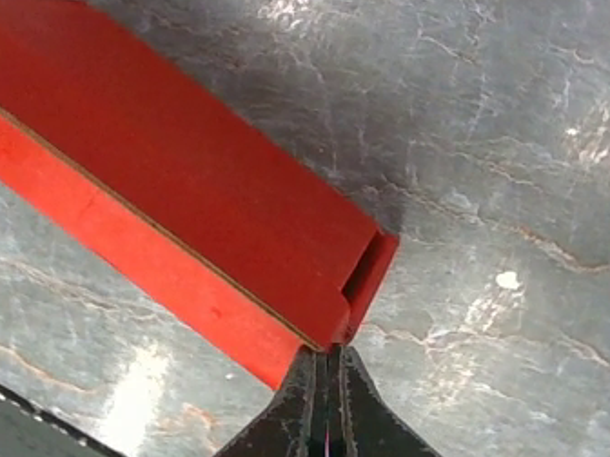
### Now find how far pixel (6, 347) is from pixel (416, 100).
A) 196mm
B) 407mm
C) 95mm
A

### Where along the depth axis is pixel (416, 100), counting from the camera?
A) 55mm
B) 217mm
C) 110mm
B

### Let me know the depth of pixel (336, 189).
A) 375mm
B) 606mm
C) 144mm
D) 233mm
D

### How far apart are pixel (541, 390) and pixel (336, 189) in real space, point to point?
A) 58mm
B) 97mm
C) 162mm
B

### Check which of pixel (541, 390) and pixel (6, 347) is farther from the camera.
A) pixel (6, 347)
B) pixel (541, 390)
A

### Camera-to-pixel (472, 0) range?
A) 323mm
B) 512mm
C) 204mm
C

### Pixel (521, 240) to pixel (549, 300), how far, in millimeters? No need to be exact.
22mm

